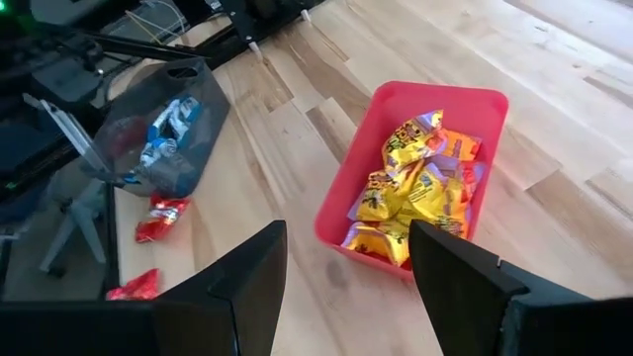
> The gripper needs to line up with the red bin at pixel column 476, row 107; what side-to-side move does that take? No need to be exact.
Right: 14 cm
> distance left right from fingers to the shiny red candy packet at pixel column 152, row 228? No need to be exact.
Left: 23 cm
